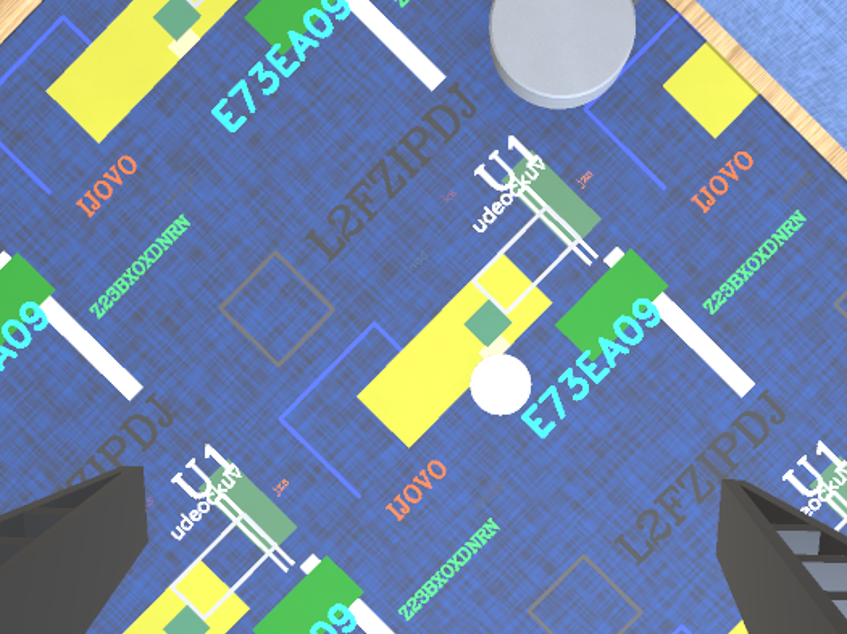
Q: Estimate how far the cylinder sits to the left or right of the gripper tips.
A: I'd say 36 millimeters to the right.
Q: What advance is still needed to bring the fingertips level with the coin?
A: I'd say 233 millimeters.
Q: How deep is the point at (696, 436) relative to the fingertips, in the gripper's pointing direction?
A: Around 231 millimeters forward.
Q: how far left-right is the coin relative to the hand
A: I'd say 12 millimeters to the right.
